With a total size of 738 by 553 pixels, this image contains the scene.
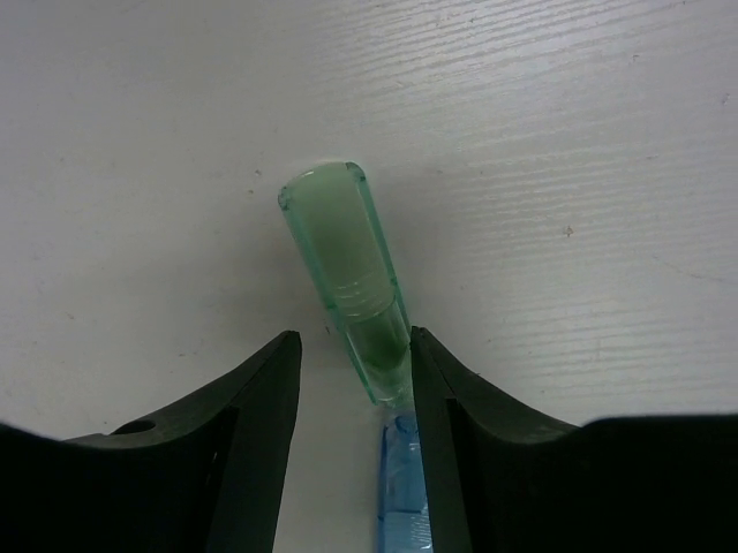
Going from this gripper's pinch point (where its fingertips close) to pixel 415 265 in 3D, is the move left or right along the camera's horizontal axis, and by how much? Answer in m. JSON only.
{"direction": "right", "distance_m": 0.020}

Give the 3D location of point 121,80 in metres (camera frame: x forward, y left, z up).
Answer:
(0.145, 0.080, 0.064)

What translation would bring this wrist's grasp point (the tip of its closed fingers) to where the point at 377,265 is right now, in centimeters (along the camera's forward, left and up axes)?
(0.1, -0.7, 2.4)

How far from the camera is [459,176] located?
145 millimetres

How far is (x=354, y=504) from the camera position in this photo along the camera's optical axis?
0.616 feet

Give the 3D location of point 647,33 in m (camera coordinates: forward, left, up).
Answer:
(0.128, -0.079, 0.070)

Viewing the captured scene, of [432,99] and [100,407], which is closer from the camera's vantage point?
[432,99]

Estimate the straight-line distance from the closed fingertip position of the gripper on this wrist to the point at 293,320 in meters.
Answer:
0.028

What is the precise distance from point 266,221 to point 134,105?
0.057 meters

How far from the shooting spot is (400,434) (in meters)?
0.168

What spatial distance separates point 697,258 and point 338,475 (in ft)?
0.497

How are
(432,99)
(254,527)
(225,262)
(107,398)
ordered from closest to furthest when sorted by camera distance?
(254,527) → (432,99) → (225,262) → (107,398)

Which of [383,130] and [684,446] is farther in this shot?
[383,130]

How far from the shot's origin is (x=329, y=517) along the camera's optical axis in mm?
191

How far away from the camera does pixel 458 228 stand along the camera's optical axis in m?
0.150

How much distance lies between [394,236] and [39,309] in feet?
0.458

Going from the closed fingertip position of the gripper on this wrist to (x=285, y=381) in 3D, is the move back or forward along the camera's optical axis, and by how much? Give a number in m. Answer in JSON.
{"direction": "back", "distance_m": 0.034}

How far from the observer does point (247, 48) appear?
0.139 meters

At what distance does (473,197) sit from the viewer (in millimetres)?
146

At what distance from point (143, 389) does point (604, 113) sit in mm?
192

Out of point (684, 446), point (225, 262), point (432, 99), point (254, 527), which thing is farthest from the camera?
point (225, 262)

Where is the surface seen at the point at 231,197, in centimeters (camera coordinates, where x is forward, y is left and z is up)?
(15.4, 4.7, 2.8)

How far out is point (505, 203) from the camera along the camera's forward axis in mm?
146

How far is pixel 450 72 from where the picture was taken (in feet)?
0.446

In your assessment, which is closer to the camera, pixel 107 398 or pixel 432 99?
pixel 432 99

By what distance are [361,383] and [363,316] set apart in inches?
1.27
